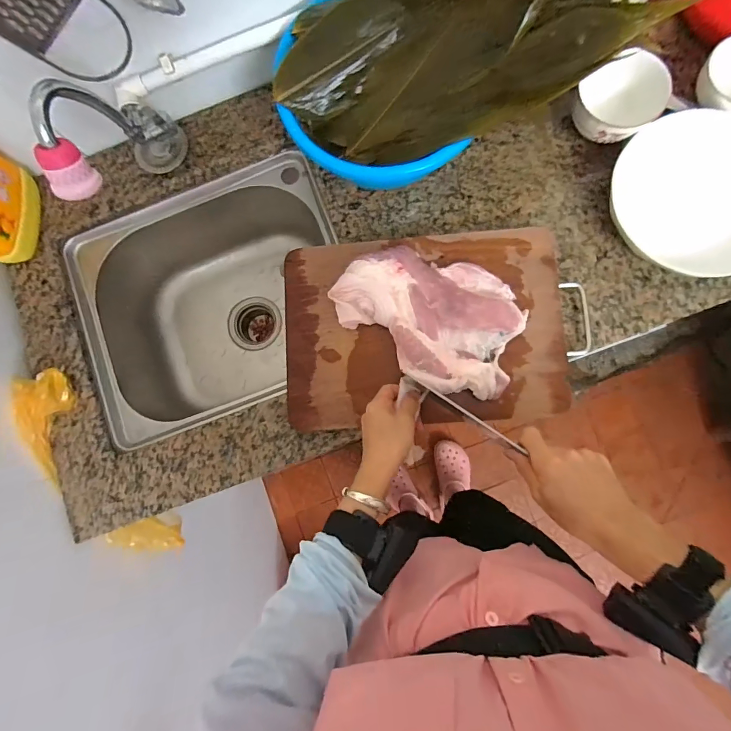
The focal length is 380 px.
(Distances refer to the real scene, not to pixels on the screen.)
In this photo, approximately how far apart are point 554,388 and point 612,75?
18.10 inches

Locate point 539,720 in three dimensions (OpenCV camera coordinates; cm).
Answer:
(9.5, 19.4, 20.9)

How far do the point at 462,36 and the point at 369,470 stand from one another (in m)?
0.50

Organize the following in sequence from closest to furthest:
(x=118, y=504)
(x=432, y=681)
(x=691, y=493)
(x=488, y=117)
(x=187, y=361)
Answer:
1. (x=432, y=681)
2. (x=488, y=117)
3. (x=118, y=504)
4. (x=187, y=361)
5. (x=691, y=493)

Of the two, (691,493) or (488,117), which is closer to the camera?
(488,117)

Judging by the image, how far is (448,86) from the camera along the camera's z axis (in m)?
0.47

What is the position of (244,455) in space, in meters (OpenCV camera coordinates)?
(-0.173, 0.128, 0.546)

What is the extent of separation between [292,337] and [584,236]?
1.441ft

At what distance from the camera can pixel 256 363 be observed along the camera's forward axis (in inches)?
30.20

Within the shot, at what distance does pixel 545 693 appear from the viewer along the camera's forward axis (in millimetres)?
231

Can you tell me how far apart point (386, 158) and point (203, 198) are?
0.30 m

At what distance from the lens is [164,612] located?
2.389 feet

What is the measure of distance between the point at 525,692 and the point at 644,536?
0.19 meters

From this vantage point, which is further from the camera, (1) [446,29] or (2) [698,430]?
(2) [698,430]

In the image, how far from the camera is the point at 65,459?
56.3 cm

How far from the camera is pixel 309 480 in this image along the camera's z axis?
126.1 cm

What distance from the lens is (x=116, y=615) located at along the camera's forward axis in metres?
0.65

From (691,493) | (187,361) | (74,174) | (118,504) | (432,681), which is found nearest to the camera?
(432,681)

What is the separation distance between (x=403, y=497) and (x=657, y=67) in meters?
1.10

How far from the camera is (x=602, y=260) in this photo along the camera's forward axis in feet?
1.78

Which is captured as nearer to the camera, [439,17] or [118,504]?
[439,17]

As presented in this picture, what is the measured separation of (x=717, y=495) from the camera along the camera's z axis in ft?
3.81

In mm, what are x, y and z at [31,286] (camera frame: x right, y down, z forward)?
(-521, -123, 596)
